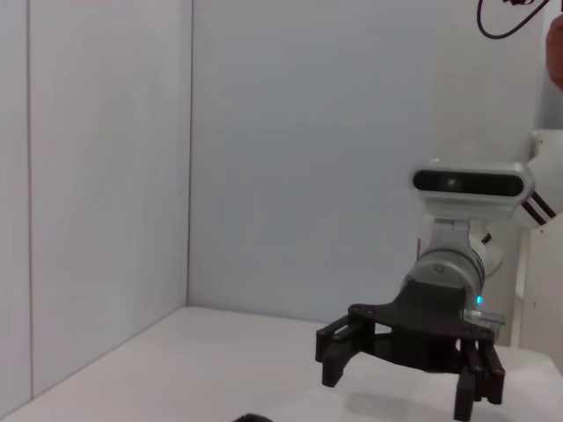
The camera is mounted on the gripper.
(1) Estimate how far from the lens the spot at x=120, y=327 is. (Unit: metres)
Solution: 0.729 metres
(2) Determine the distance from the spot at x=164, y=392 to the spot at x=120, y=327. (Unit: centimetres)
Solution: 14.6 centimetres
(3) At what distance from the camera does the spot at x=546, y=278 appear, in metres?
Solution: 1.643 metres
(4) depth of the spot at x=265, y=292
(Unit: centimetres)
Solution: 89.0 centimetres
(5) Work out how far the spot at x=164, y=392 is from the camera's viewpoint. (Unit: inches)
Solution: 24.4 inches
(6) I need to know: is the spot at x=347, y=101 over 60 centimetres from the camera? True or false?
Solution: True
